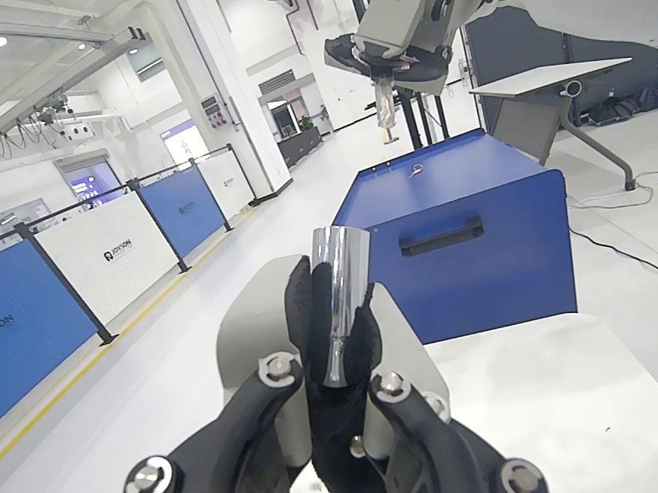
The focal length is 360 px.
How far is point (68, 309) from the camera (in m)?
3.01
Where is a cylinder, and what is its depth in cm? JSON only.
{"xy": [341, 247], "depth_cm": 12.1}
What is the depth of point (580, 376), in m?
0.47
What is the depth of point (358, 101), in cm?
732.0
